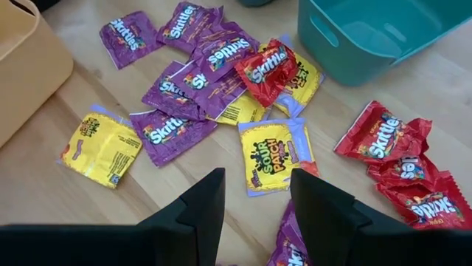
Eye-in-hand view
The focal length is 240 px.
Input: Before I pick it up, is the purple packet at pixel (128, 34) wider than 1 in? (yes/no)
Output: Yes.
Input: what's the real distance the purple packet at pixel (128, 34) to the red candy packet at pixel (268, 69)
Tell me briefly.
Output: Close to 8.1 in.
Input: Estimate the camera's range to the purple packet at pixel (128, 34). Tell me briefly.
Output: 12.9 in or so.
